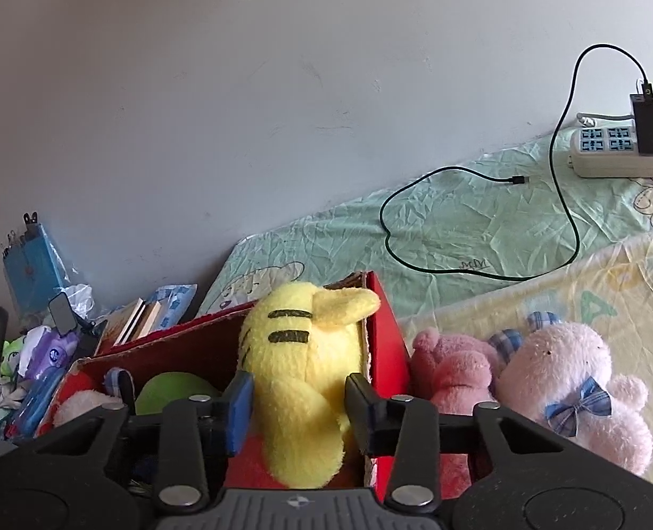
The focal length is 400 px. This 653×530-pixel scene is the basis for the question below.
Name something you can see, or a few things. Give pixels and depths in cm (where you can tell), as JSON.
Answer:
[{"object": "open red cardboard box", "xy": [386, 343]}, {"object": "bed", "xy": [485, 237], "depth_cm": 42.5}, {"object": "blue checked bow", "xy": [596, 401], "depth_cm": 17.8}, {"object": "darker pink plush", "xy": [453, 364], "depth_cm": 20.0}, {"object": "black charger cable", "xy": [457, 272]}, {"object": "power strip", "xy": [628, 157], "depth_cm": 36.4}]

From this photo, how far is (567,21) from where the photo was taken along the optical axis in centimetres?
43.2

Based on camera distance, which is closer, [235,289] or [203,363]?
[203,363]

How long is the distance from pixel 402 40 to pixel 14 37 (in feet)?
2.395

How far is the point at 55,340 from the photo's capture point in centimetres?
67.6

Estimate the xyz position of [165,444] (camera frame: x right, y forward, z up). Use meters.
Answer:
(-0.032, 0.069, -0.036)

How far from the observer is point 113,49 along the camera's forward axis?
0.531 m

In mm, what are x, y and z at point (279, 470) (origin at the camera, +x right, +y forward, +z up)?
(-15, 121, -70)

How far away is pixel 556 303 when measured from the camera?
30.2cm

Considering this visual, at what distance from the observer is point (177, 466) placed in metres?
0.062

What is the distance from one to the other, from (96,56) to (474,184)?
0.653 meters

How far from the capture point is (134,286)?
2.703 feet

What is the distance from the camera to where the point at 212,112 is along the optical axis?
59.4 centimetres

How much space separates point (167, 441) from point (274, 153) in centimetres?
59.9

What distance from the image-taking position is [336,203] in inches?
26.14

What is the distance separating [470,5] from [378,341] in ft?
1.706

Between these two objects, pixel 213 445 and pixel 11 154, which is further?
pixel 11 154
